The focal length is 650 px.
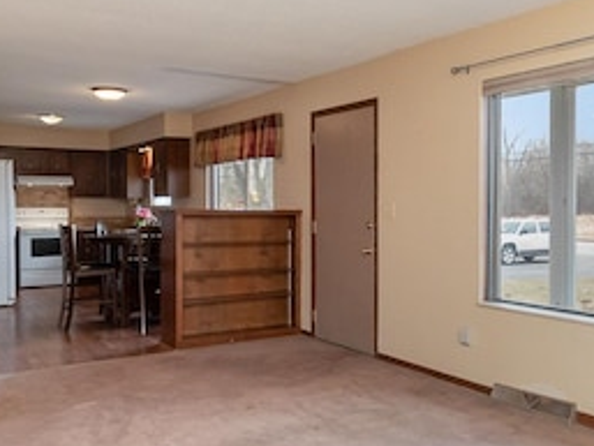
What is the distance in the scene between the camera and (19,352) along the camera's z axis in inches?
222

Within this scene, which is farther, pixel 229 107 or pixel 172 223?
pixel 229 107

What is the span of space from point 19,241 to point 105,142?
2.05 m

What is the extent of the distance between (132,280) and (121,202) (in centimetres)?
364

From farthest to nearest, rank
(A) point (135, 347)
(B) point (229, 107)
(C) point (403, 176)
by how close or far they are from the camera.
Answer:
(B) point (229, 107), (A) point (135, 347), (C) point (403, 176)

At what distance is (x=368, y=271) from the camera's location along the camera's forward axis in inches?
207

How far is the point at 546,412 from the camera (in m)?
3.66

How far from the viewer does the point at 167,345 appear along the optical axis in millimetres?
5799

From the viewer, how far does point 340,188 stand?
5.59 m

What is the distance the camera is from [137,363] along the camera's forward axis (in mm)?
5170

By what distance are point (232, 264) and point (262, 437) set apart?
8.93ft

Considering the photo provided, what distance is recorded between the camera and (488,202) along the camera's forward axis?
4.18 metres

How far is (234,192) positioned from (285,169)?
1.53m

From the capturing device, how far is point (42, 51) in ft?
17.0

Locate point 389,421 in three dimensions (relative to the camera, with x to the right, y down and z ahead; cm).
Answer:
(54, 112, 366)

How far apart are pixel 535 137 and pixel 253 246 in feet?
9.85

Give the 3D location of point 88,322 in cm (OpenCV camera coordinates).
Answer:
(-213, 103, 706)

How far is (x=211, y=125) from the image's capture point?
26.2 feet

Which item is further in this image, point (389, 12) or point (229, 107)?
point (229, 107)

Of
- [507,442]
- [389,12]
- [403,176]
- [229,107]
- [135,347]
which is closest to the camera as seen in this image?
[507,442]

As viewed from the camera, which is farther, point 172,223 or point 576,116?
point 172,223

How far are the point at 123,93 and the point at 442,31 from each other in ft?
12.5

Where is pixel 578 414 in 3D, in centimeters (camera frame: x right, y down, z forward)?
(158, 107, 351)
